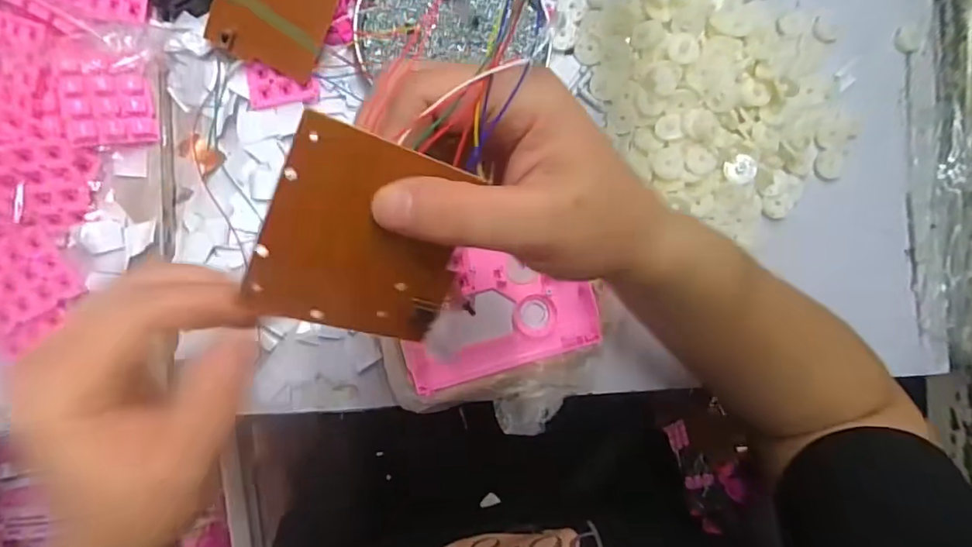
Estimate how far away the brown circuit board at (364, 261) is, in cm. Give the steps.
Opposite edges: (392, 142), (326, 325)
Actual size: about 6.8 cm
Size in the image = sqrt((392 - 326)^2 + (325 - 142)^2) = 195 px
Focal length: about 530 px
Distance = focal length * actual size / size in the image = 530 * 6.8 / 195 = 18.5 cm
